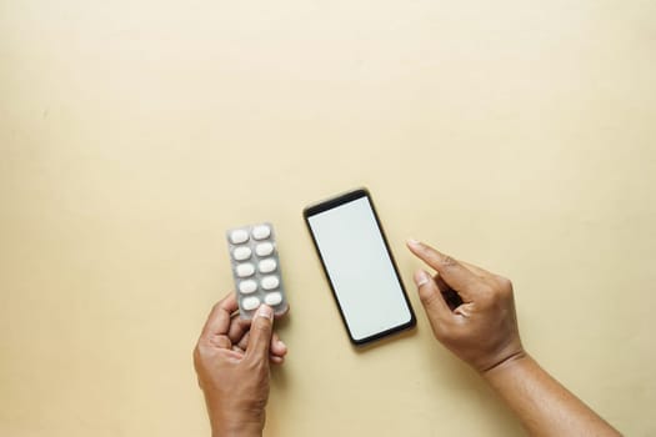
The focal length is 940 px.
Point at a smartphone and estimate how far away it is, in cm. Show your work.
Pixel: (359, 266)
Opposite edges: (332, 197), (385, 335)
Size in pixels = √((385 − 332)² + (335 − 197)²) = 148 px
Physical size ≈ 15.2 cm
Depth = focal length × physical size / size in pixels = 940 × 15.2 / 148 = 96.5 cm
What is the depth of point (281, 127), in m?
0.97
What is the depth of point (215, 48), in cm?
97.2
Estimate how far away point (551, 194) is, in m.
0.97
